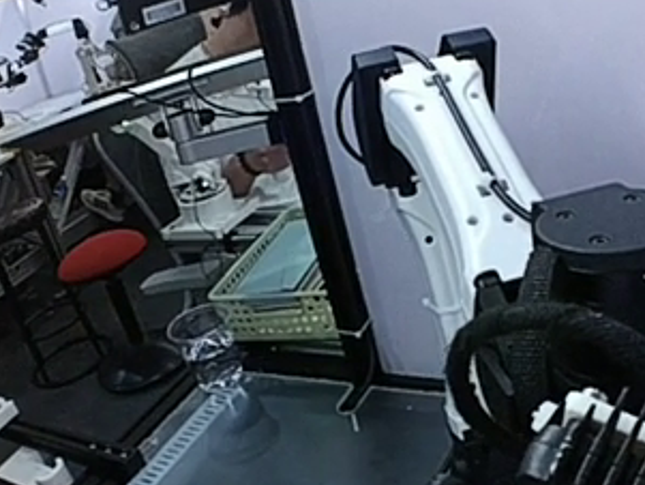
1. distance camera the surface at (x=262, y=215)
Report lengths in centimeters. Leave out the unit.
143
2. What's the z-distance of the surface at (x=33, y=185) from the camera (centimeters)? Leave out the unit.
313
3. Which lies at the greater depth: the surface at (x=607, y=449) or the surface at (x=114, y=359)?
surface at (x=114, y=359)
4. Checking: how far is the surface at (x=485, y=31) from my camera right now (centimeters)? Leave out the unit.
46
5. Camera-to-surface at (x=1, y=320) range (centimeters)? Leave out the unit.
324
6. Calculate the distance from the surface at (x=114, y=359) to the surface at (x=607, y=449). Report lengths in centimeters. Leave out the unit.
274
7. What's the camera's distance to the surface at (x=91, y=310) (centimeters)? Leave out the unit.
307
8. Compute the norm of the vector from the surface at (x=91, y=310) to the surface at (x=485, y=31). Report lengths in centimeters. Leave out the unit.
287
